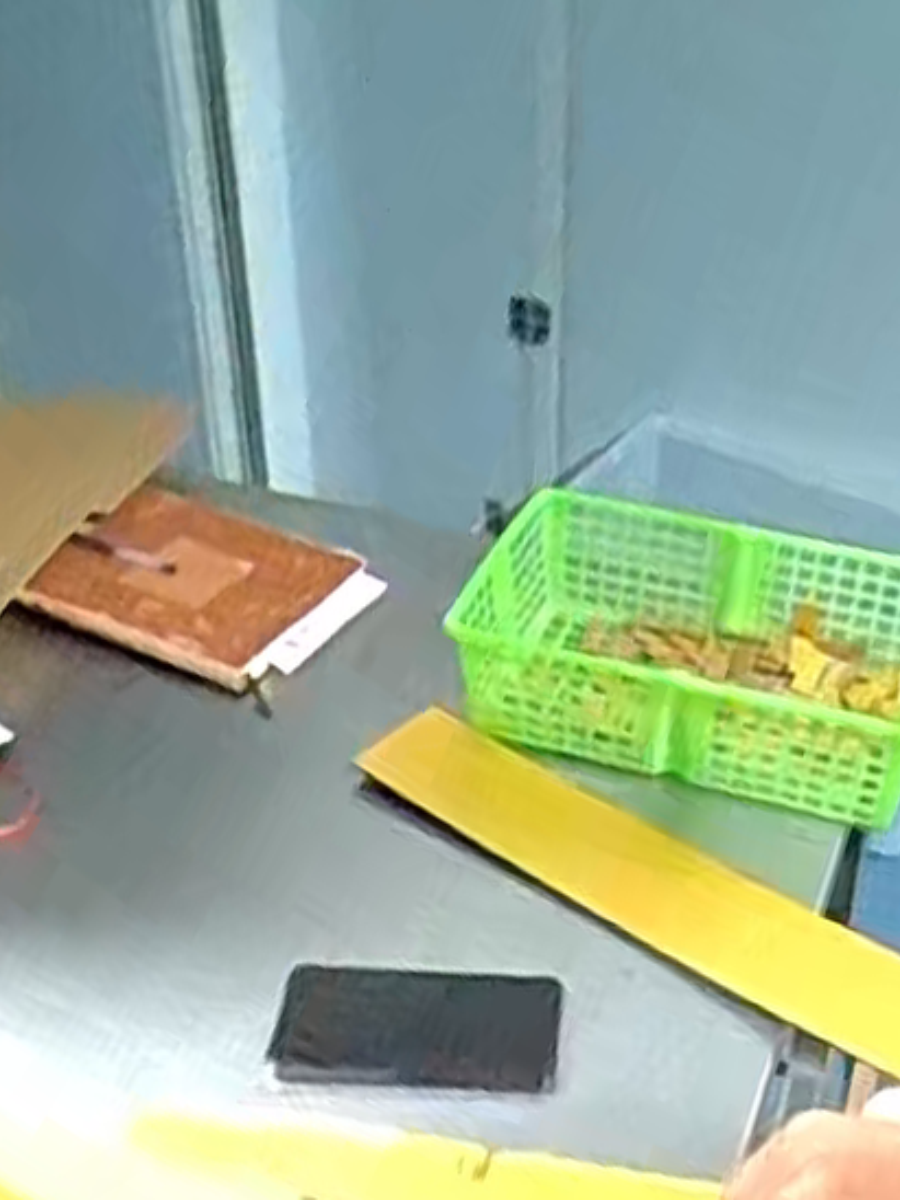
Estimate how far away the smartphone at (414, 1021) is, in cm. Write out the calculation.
Edges: (275, 1023), (558, 1036)
Real size across the line of sight ≈ 16.2 cm
Size in pixels = √((558 − 275)² + (1036 − 1023)²) = 283 px
Focal length ≈ 1440 px
Depth = focal length × real size ÷ size in pixels = 1440 × 16.2 ÷ 283 = 82.4 cm
